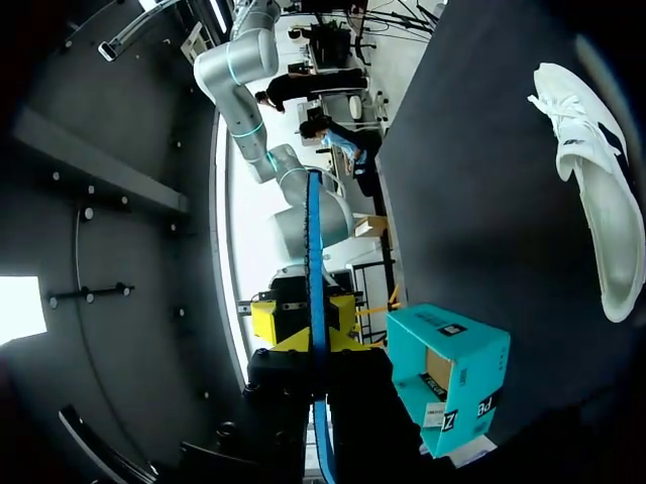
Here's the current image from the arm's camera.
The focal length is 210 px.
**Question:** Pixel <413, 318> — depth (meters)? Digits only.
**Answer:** 0.54

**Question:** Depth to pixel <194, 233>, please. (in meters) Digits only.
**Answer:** 2.88

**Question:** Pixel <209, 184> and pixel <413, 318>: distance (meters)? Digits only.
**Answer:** 3.33

